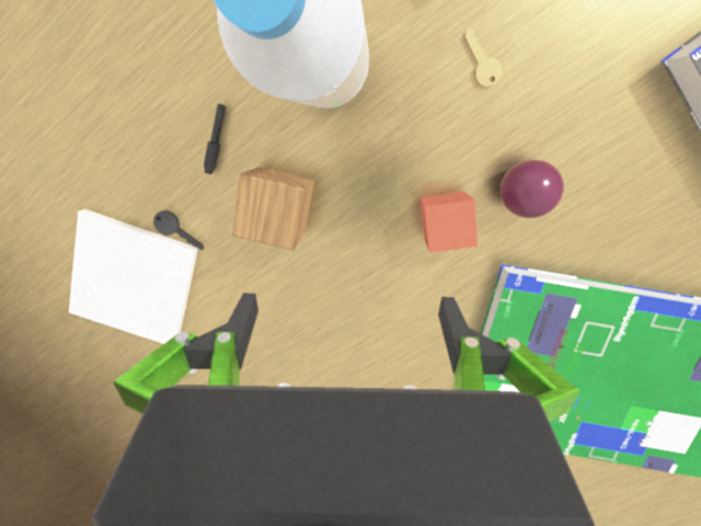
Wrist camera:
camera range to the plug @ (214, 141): 12.1 inches
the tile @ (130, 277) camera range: 13.8 inches
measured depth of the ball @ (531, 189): 10.6 inches
